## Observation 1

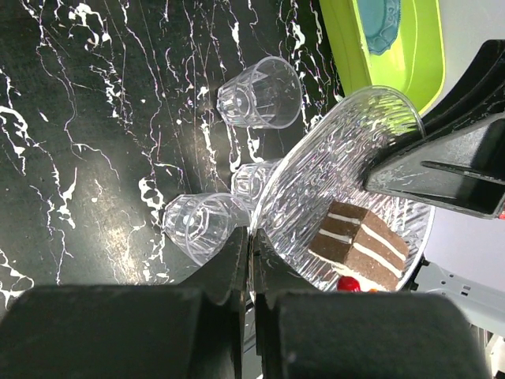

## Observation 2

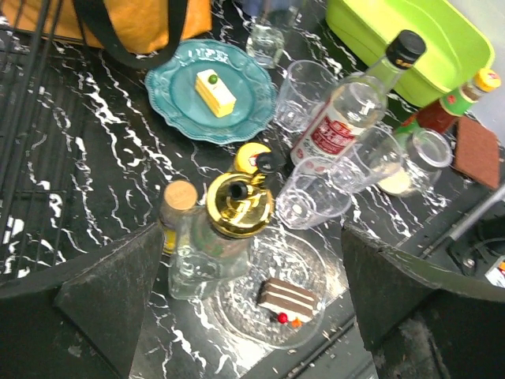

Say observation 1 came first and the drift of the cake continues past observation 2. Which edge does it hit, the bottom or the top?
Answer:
the top
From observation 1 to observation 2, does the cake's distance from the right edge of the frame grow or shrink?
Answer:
grow
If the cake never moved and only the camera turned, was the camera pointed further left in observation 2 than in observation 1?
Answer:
no
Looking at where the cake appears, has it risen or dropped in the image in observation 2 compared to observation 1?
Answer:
risen
